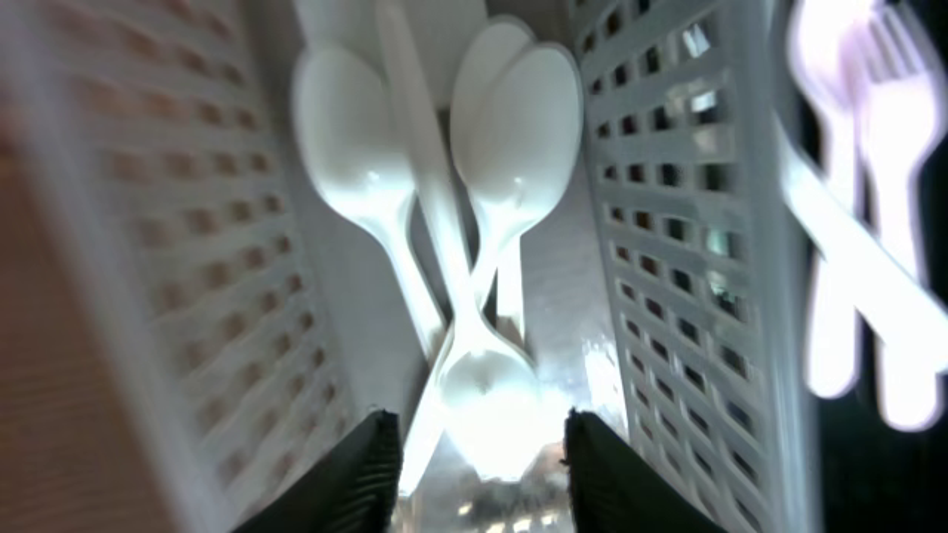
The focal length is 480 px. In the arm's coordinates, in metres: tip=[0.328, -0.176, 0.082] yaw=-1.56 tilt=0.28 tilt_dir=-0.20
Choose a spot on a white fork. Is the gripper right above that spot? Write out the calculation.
White fork: pixel (899, 91)
Where the gripper would land: (461, 318)
Gap right in the image: about 0.145 m
Gap up in the image: about 0.080 m
Image right, in the arm's axes = (cos(yaw), sin(yaw)) = (cos(-1.56), sin(-1.56)) = (0.011, -1.000)
Image up, in the arm's axes = (-sin(yaw), cos(yaw)) = (1.000, 0.011)
Move = gap right * image right + gap up * image up = 0.145 * (0.011, -1.000) + 0.080 * (1.000, 0.011) = (0.082, -0.144) m
New position = tip + move = (0.328, -0.176) + (0.082, -0.144) = (0.410, -0.320) m
Length of the move = sqrt(0.082^2 + (-0.144)^2) = 0.166 m
Lined up (within 0.02 m)? 0.166 >= 0.02, so no
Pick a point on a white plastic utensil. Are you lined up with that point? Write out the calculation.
White plastic utensil: pixel (350, 148)
Where the gripper would land: (461, 318)
Gap right in the image: about -0.038 m
Gap up in the image: about 0.060 m
Image right, in the arm's axes = (cos(yaw), sin(yaw)) = (cos(-1.56), sin(-1.56)) = (0.011, -1.000)
Image up, in the arm's axes = (-sin(yaw), cos(yaw)) = (1.000, 0.011)
Move = gap right * image right + gap up * image up = -0.038 * (0.011, -1.000) + 0.060 * (1.000, 0.011) = (0.060, 0.039) m
New position = tip + move = (0.328, -0.176) + (0.060, 0.039) = (0.388, -0.137) m
Length of the move = sqrt(0.060^2 + 0.039^2) = 0.072 m
Lined up (within 0.02 m)? 0.072 >= 0.02, so no
